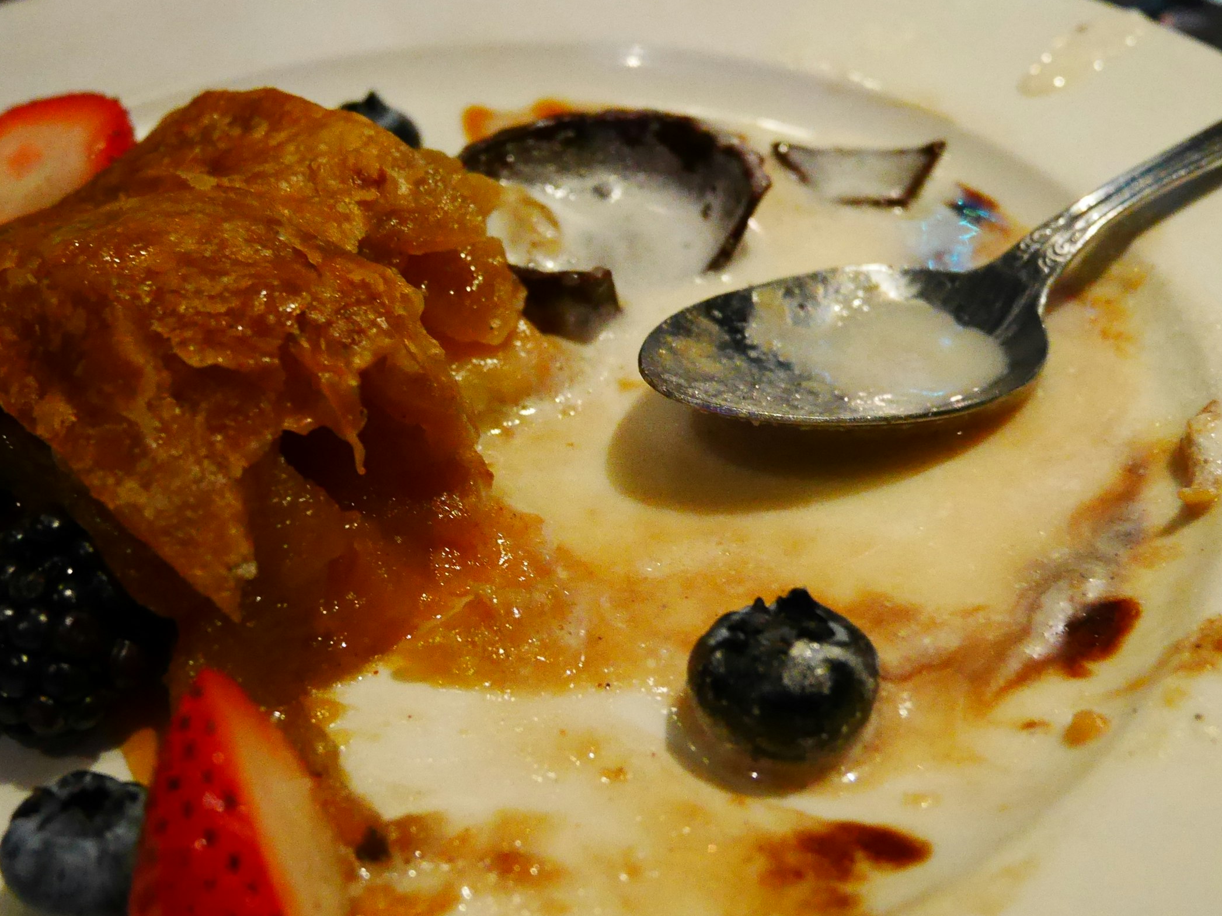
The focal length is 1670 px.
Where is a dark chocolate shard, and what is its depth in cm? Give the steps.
Pixel: (633, 188)
Endpoints: (467, 148), (752, 216)
Size in pixels = sqrt((752 - 467)^2 + (216 - 148)^2) = 293 px
Real size: about 4.0 cm
Distance = focal length * real size / size in pixels = 1670 * 4.0 / 293 = 22.8 cm
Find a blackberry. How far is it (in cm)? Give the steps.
Pixel: (50, 633)
Endpoints: (7, 527), (90, 727)
Size in pixels = sqrt((90 - 7)^2 + (727 - 527)^2) = 217 px
Real size: about 2.1 cm
Distance = focal length * real size / size in pixels = 1670 * 2.1 / 217 = 16.2 cm
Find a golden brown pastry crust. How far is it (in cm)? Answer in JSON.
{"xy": [227, 339], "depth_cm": 17.4}
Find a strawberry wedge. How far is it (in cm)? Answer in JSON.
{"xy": [243, 886], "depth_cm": 13.7}
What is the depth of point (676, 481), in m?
0.193
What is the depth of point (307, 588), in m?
0.177
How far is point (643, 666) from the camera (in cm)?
17.3
